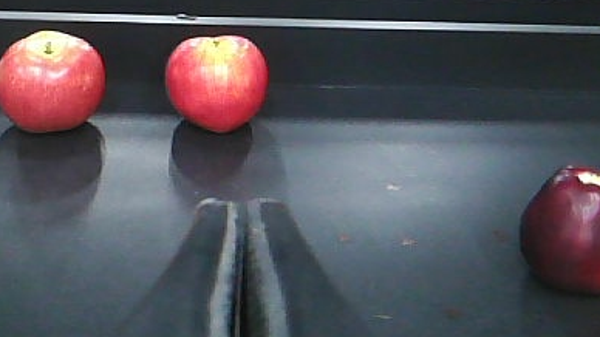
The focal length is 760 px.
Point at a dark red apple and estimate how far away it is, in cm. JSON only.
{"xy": [579, 229], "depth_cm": 50.7}
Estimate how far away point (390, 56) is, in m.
0.84
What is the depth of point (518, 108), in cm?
81.9
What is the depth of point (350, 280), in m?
0.55
